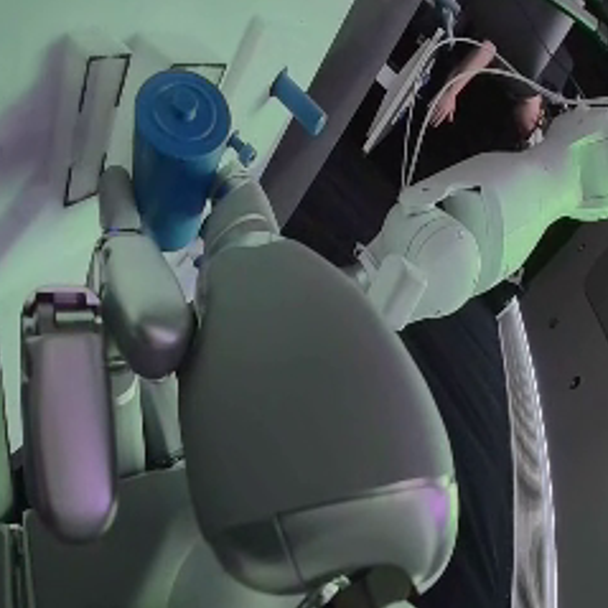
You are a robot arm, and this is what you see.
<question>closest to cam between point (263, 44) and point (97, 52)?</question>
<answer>Point (97, 52) is nearer.</answer>
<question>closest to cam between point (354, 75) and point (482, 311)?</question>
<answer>Point (354, 75) is nearer.</answer>
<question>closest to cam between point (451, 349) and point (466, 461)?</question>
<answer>Point (466, 461) is nearer.</answer>
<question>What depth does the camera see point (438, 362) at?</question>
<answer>About 1.81 m from the camera.</answer>
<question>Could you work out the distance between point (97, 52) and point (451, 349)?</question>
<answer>Straight line: 2.13 m.</answer>
